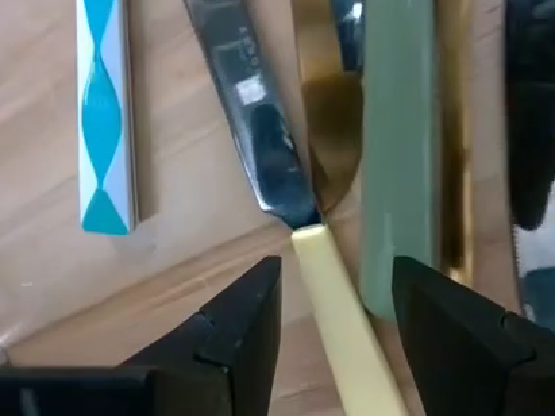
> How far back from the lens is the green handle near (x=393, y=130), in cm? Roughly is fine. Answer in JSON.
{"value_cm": 10}
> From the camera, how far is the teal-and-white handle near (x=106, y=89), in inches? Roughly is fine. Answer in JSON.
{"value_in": 4}
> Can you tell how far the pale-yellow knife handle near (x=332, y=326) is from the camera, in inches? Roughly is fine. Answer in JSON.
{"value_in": 5}
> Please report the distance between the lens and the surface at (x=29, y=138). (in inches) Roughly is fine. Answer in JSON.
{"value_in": 5}
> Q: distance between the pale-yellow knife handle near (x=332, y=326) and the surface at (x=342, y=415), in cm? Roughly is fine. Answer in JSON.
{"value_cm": 4}
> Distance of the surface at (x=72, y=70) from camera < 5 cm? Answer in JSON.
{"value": false}
